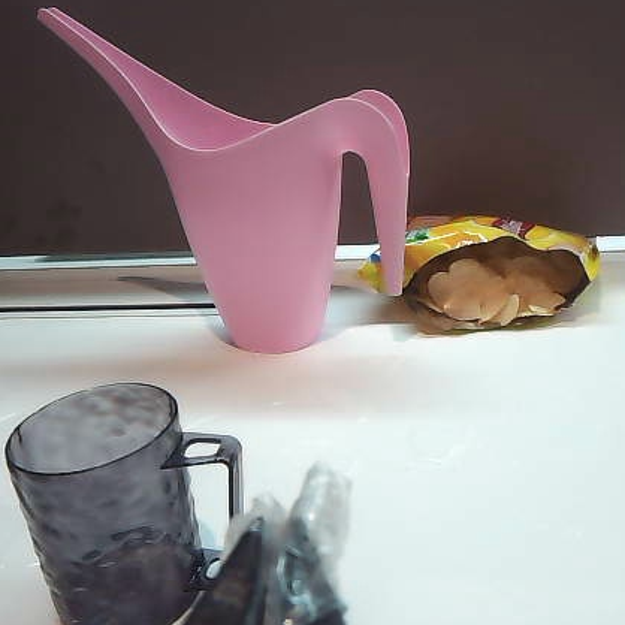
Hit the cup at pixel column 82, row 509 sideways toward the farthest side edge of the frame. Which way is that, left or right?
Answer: right
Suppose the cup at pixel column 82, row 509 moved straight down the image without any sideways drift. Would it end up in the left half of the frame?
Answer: yes
